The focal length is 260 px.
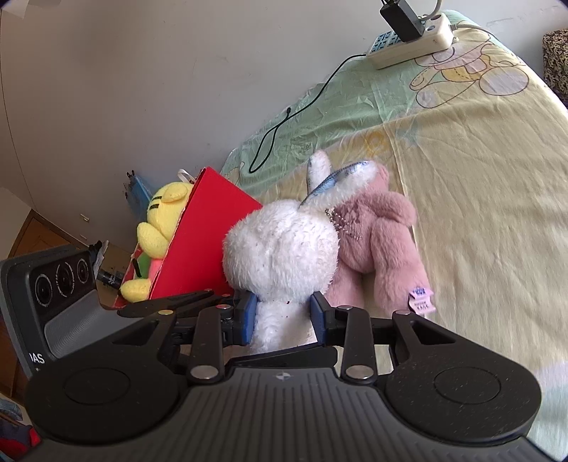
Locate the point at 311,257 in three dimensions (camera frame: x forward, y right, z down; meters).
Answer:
(0.126, 0.013, 0.013)

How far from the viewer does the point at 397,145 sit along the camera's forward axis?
10.67 inches

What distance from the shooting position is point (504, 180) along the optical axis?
0.502 ft

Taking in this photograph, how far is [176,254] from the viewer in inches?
10.50

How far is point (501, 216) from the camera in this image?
5.76 inches

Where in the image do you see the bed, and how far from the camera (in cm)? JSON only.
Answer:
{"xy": [479, 177], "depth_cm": 17.5}

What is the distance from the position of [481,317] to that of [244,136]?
0.764 m

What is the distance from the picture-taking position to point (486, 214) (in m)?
0.158

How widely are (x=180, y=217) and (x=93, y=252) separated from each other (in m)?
1.415

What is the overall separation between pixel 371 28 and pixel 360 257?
52.3cm

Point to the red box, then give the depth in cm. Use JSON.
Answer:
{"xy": [209, 231], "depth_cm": 30.6}

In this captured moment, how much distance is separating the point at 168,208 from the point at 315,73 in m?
0.488

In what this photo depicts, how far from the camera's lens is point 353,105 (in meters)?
0.391

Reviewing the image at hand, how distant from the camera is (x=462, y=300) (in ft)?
0.480

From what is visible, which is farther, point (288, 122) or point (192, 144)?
point (192, 144)

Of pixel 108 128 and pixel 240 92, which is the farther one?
pixel 108 128

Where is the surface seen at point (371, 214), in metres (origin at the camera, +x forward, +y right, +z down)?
(0.200, 0.068, -0.013)

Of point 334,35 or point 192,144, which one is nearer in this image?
point 334,35

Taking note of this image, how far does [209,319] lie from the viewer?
8.5 cm
